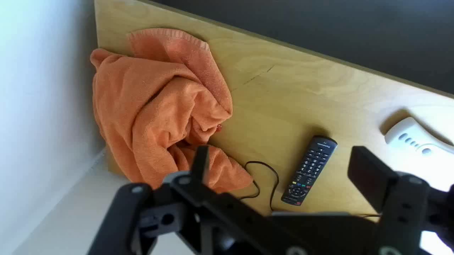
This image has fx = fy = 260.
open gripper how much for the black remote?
48 millimetres
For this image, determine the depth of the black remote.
524 millimetres
